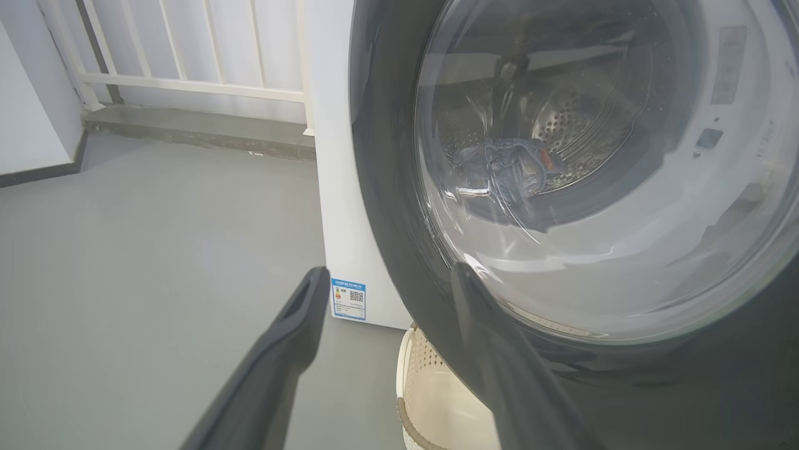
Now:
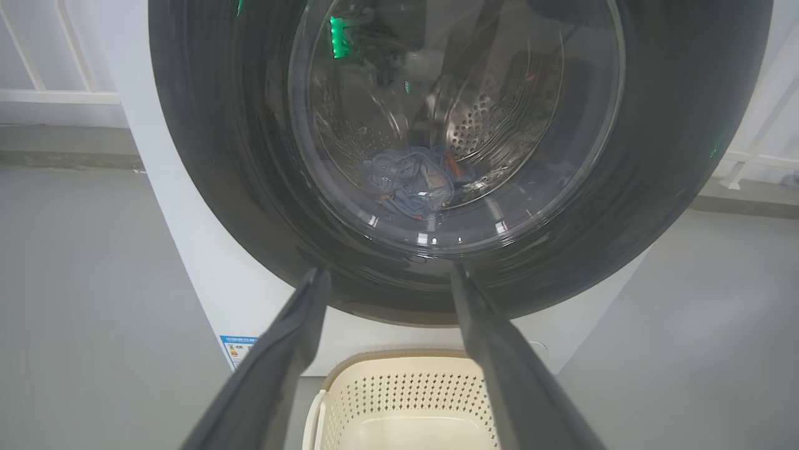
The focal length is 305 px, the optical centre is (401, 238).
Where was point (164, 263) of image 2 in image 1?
[273, 227]
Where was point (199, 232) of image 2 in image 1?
[334, 193]
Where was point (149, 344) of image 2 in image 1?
[264, 286]
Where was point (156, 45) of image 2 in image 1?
[359, 52]
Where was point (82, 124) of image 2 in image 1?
[210, 110]
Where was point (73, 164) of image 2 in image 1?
[201, 142]
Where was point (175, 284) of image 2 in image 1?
[282, 243]
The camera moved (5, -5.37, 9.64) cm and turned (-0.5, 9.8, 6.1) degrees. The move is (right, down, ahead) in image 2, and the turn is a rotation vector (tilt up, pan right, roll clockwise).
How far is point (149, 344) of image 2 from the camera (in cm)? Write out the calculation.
In image 1: (264, 286)
Lens distortion: too large to triangulate
Estimated depth: about 55.7 cm
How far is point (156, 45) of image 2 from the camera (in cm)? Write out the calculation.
In image 1: (359, 52)
Lens distortion: too large to triangulate
Estimated depth: about 19.5 cm
